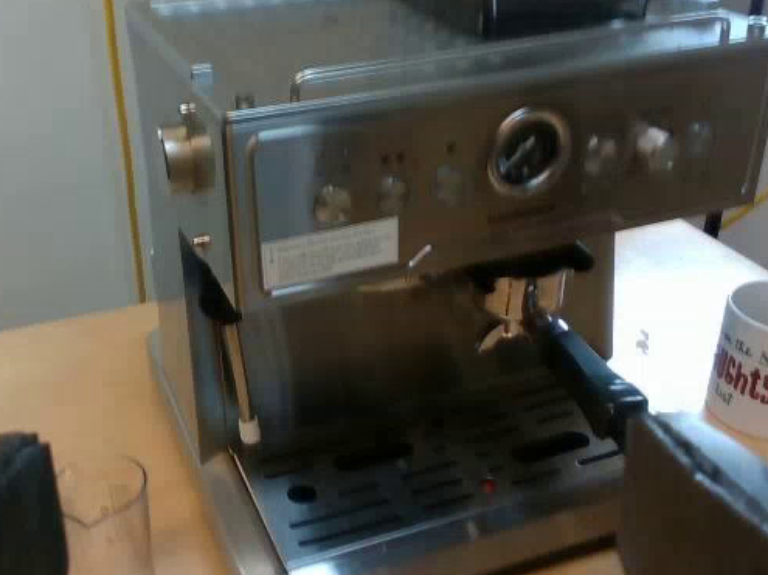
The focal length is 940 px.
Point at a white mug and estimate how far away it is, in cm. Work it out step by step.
Position in the image: (754, 374)
Endpoints: (752, 282), (752, 433)
Apparent size = 433 − 282 = 151 px
Physical size ≈ 11.2 cm
Distance = focal length × physical size ÷ apparent size = 940 × 11.2 ÷ 151 = 69.7 cm
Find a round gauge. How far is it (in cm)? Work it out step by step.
Position in the image: (529, 155)
Endpoints: (520, 194), (541, 111)
Apparent size = √((541 − 520)² + (194 − 111)²) = 86 px
Physical size ≈ 4.1 cm
Distance = focal length × physical size ÷ apparent size = 940 × 4.1 ÷ 86 = 44.8 cm
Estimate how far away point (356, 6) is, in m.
0.559
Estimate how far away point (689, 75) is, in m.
0.464
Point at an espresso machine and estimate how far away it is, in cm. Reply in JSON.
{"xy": [402, 157], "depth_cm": 42.7}
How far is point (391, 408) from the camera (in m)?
0.646
